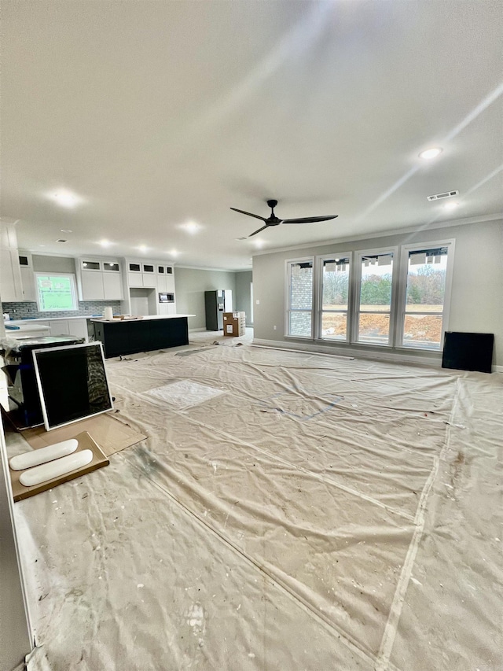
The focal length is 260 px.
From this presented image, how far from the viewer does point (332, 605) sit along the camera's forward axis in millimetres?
1095

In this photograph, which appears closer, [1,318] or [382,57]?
[382,57]

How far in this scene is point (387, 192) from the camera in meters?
3.36

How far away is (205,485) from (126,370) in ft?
12.3

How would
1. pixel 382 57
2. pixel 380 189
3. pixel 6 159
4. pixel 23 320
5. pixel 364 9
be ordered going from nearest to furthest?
pixel 364 9, pixel 382 57, pixel 6 159, pixel 380 189, pixel 23 320

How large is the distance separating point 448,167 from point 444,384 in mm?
2857

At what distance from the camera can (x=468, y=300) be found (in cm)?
458

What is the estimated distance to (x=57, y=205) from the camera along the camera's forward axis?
362 cm

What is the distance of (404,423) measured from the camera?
2.67 m

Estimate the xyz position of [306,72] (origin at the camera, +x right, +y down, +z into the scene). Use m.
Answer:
(0.32, -1.55, 1.54)

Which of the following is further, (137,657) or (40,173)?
(40,173)

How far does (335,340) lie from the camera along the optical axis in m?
6.25

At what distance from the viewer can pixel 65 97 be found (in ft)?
5.69

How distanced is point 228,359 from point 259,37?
4733 millimetres

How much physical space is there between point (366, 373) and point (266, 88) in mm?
4001

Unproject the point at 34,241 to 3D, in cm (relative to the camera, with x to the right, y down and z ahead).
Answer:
(-467, -203, 561)

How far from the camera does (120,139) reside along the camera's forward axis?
7.20ft

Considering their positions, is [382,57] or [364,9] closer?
[364,9]

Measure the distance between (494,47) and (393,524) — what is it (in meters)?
2.68

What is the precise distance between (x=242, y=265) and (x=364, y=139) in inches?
316

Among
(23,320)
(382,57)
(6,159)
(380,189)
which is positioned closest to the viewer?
(382,57)

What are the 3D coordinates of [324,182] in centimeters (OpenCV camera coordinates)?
(86, -181, 308)

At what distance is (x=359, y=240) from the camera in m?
5.70
